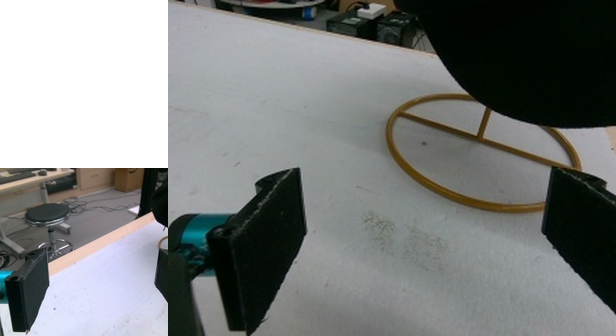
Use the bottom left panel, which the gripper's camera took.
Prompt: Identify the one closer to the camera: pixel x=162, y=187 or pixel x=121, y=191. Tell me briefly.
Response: It's pixel x=162, y=187.

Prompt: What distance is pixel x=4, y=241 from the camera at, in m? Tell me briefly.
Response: Depth: 1.71 m.

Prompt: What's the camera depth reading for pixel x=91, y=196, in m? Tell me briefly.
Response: 2.84 m from the camera.

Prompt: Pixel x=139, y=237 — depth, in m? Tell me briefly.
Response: Depth: 0.56 m.

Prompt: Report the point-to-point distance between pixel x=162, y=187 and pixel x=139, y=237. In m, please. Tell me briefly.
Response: My estimate is 0.18 m.

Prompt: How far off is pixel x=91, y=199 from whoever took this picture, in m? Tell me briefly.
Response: It's 2.73 m away.

